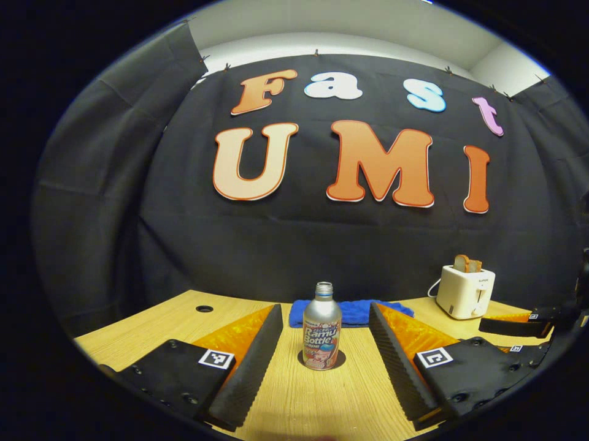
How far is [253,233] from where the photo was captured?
593mm

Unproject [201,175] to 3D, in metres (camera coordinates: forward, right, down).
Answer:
(0.636, -0.339, -0.182)

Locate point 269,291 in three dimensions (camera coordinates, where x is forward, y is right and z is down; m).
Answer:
(0.589, -0.085, 0.256)

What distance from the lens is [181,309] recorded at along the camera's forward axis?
449mm

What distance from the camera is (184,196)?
0.631m

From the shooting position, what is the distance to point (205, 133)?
0.662 meters

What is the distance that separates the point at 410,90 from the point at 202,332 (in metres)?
1.173

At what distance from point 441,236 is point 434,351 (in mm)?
655

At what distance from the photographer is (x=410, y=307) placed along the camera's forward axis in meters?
0.493

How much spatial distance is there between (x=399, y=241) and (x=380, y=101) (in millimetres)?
596

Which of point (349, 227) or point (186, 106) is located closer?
point (349, 227)

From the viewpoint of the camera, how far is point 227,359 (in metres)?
0.067

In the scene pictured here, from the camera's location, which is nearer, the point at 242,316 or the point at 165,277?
the point at 242,316

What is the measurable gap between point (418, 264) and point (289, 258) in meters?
0.433

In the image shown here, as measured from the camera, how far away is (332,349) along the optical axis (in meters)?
0.240

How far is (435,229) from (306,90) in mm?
779

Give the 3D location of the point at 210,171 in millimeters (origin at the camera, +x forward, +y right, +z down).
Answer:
(635, -301, -194)

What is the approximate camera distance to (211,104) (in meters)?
0.683

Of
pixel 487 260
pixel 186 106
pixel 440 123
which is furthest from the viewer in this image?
pixel 186 106

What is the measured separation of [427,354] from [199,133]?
0.901 m

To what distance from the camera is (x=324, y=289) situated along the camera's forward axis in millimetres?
265

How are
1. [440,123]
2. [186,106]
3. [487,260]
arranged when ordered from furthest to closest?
[186,106] > [440,123] > [487,260]
